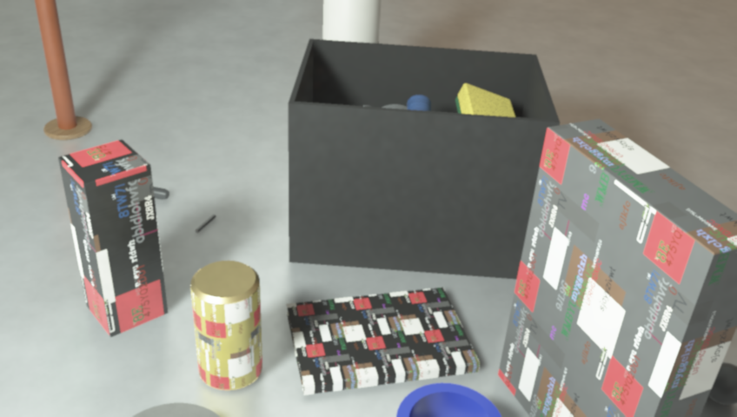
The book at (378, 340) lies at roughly 33 in from the camera.
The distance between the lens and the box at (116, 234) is 31 in.
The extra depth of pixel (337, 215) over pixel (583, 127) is 10 in.
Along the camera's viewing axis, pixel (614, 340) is 25 in out.
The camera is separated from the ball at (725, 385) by 31 in.
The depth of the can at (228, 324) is 29 in.
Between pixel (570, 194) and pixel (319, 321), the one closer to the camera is pixel (570, 194).
